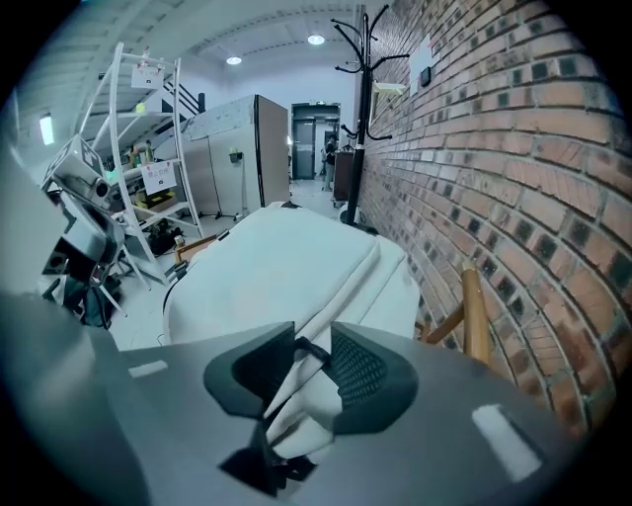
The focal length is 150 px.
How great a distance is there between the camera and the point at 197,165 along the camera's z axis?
1936 mm

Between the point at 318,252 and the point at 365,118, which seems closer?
the point at 318,252

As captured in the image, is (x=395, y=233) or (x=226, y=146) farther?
(x=226, y=146)

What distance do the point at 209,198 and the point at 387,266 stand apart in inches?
117.93

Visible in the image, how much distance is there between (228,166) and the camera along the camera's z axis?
1.88 m

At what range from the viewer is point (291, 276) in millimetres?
156

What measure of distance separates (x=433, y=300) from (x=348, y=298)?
53.9 centimetres

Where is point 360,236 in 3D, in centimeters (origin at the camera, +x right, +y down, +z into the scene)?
(5.6, -1.7, 17.6)

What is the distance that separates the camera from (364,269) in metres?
0.14

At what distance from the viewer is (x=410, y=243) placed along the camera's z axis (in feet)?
2.25

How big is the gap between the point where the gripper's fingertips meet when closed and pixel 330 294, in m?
0.04

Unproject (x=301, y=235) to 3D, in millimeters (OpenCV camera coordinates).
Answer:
(-18, -20, 196)

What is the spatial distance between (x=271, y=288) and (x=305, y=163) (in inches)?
206.20

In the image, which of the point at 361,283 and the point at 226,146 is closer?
the point at 361,283

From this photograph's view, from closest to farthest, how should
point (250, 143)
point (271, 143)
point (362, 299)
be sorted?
point (362, 299)
point (250, 143)
point (271, 143)

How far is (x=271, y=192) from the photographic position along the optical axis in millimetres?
2264

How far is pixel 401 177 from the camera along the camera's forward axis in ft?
2.67

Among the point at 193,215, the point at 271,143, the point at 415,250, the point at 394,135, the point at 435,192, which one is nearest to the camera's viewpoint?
the point at 435,192

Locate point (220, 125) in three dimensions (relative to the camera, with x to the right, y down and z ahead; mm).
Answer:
(-1352, -1806, 1549)

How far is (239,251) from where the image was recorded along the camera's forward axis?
21.2cm

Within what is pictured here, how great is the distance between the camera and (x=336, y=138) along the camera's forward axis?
3801 millimetres

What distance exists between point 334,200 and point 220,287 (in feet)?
9.51

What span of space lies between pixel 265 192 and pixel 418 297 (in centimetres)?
236.3

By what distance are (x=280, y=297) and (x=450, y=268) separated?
534 millimetres

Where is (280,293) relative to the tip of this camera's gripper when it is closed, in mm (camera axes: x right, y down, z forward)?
(-27, -10, 39)

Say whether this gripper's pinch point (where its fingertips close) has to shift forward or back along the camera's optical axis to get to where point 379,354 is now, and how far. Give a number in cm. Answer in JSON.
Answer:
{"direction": "back", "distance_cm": 4.8}

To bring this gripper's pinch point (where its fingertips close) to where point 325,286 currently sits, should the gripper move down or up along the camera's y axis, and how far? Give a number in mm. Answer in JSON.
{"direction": "up", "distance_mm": 20}
